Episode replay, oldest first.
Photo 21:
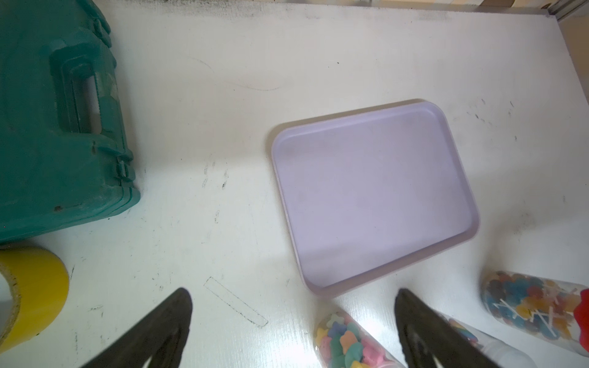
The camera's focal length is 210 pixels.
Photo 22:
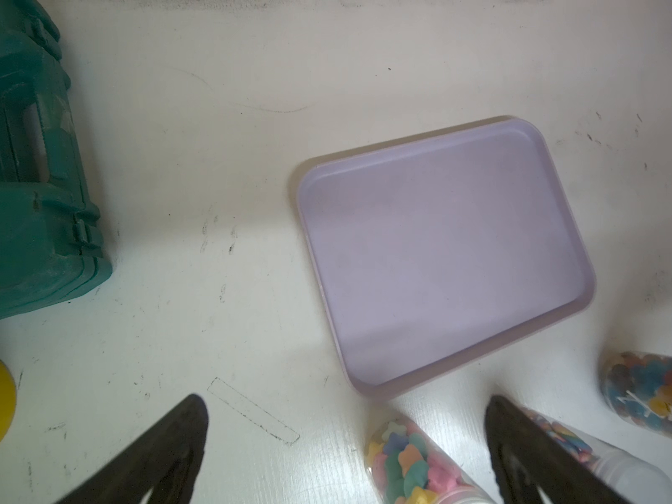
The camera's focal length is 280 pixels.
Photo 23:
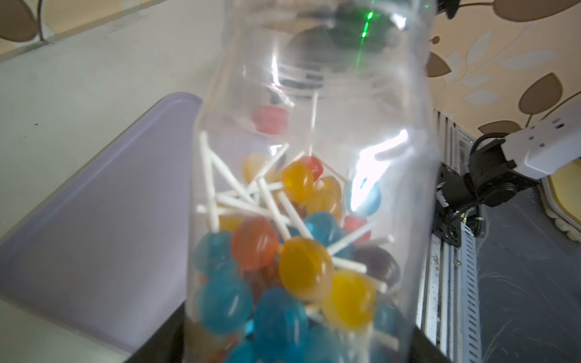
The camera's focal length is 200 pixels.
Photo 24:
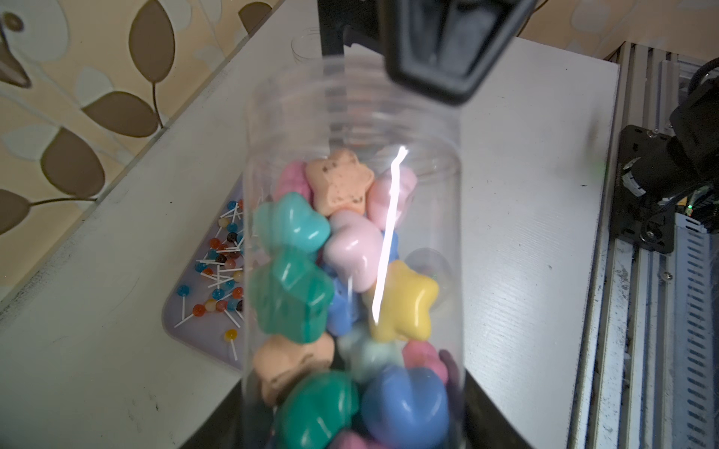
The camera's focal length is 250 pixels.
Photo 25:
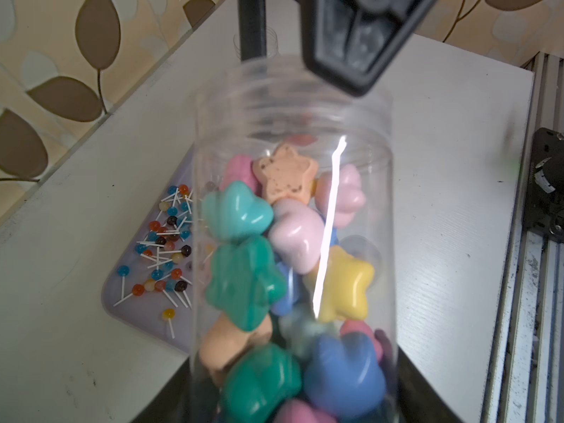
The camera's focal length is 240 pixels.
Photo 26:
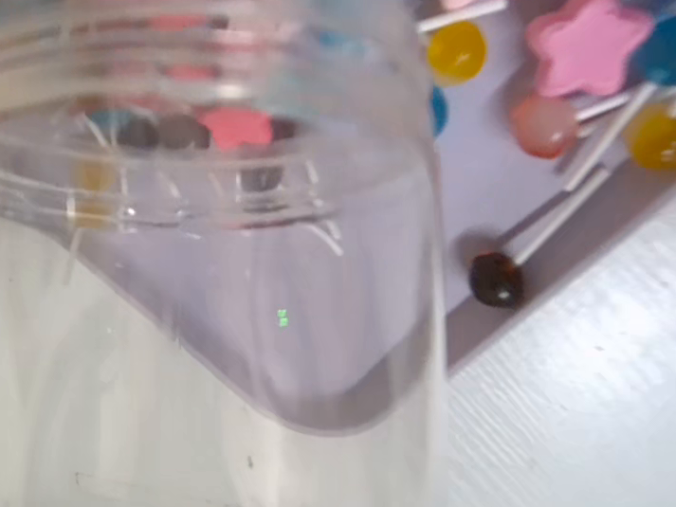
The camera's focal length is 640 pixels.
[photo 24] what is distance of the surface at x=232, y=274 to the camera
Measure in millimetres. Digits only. 345
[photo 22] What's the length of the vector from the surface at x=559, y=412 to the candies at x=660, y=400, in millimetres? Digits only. 82
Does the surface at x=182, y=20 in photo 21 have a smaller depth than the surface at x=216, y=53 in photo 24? Yes
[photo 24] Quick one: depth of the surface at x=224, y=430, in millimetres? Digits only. 61
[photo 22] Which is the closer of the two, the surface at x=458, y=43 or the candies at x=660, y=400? candies at x=660, y=400
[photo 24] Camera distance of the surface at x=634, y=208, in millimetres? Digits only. 350
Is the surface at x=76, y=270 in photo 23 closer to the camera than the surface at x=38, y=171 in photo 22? Yes
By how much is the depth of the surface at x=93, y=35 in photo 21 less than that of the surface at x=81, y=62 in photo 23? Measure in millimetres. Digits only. 98
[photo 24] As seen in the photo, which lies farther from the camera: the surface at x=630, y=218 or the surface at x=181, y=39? surface at x=181, y=39
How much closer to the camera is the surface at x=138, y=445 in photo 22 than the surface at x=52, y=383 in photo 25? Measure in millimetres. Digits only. 238
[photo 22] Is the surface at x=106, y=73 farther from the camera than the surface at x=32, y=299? Yes
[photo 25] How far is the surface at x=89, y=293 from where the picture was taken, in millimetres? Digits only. 349
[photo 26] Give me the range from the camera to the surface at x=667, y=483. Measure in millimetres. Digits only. 228
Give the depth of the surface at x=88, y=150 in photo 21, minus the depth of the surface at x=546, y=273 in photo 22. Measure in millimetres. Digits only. -114
